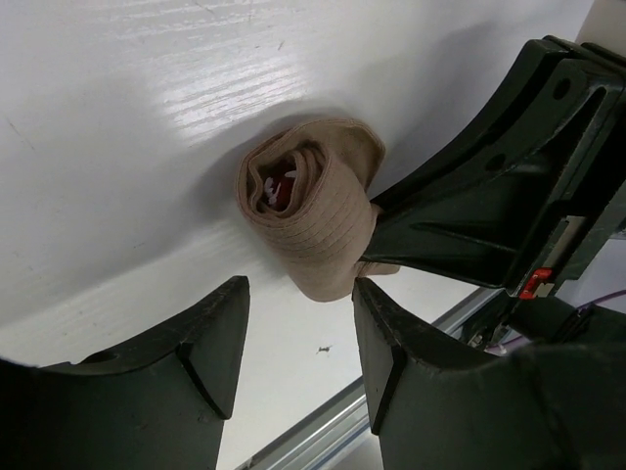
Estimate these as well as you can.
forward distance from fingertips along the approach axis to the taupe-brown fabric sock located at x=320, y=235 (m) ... 0.017
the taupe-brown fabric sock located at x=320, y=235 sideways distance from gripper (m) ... right by 0.008
